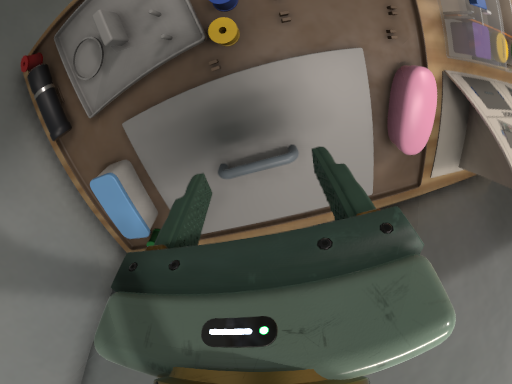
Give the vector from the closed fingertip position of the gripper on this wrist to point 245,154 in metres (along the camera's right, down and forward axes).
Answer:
(-0.015, -0.032, 0.103)

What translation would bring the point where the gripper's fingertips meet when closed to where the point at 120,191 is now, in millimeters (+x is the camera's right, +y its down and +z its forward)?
(-186, 14, 88)

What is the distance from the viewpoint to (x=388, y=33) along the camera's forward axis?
165 millimetres

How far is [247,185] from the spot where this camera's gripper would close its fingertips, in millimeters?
130

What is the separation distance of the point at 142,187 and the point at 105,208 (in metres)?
0.070

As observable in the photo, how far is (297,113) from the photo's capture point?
0.735 ft

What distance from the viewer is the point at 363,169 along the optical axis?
0.264 metres

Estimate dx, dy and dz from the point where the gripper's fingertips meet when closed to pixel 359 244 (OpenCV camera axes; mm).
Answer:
(28, 30, -98)

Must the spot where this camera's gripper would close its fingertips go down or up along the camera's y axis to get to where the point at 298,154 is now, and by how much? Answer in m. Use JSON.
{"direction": "up", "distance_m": 0.028}

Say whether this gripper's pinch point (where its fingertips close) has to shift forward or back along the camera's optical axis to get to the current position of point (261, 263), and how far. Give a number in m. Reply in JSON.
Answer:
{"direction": "back", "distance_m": 0.094}

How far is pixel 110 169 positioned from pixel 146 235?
0.377 feet

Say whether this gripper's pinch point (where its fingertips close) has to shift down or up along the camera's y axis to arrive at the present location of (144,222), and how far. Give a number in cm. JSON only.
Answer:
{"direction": "down", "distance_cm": 6.1}

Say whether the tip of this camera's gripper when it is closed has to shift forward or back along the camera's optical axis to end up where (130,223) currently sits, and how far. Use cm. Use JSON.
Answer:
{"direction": "forward", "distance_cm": 12.1}

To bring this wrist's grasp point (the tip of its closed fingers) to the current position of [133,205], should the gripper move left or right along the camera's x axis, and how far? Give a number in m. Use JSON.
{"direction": "left", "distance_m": 0.177}

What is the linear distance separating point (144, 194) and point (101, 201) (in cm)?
7.2

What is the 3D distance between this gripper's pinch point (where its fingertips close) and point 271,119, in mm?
104

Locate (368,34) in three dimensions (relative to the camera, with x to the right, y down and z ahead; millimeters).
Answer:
(134, -187, 170)

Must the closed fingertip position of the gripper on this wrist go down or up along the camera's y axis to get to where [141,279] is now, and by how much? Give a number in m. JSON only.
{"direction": "down", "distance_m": 0.047}

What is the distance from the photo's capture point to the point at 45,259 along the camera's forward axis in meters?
0.208

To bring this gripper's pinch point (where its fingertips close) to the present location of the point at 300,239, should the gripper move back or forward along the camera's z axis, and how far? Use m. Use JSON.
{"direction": "back", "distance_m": 0.090}
